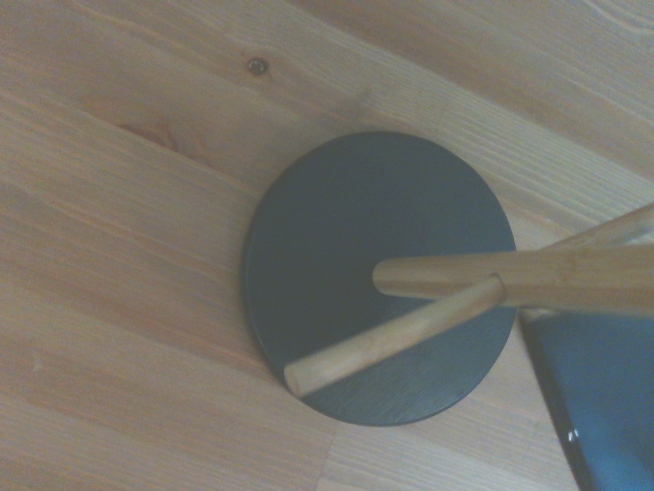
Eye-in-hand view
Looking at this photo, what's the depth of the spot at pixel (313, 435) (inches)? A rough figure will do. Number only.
13
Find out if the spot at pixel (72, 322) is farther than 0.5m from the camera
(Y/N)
N
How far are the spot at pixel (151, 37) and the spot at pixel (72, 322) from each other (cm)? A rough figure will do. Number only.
15
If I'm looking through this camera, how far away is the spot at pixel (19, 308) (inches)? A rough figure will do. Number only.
12
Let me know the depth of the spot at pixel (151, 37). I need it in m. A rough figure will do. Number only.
0.32
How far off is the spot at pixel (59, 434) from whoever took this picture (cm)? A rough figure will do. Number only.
30
